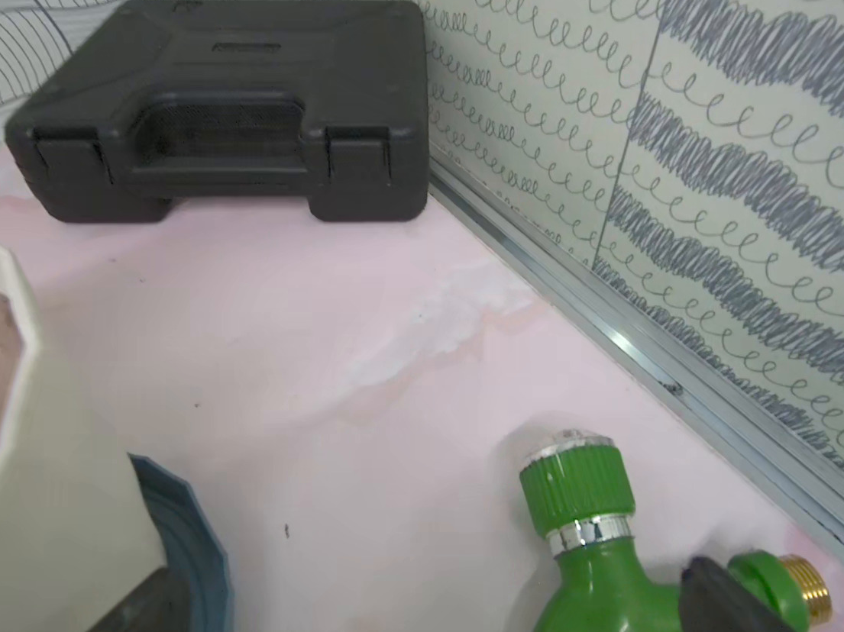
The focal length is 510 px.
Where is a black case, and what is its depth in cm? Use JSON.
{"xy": [208, 98], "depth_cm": 29.9}
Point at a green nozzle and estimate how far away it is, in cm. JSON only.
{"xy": [610, 619], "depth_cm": 16.3}
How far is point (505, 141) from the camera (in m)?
0.386
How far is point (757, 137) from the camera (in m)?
0.236
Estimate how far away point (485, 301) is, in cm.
28.1
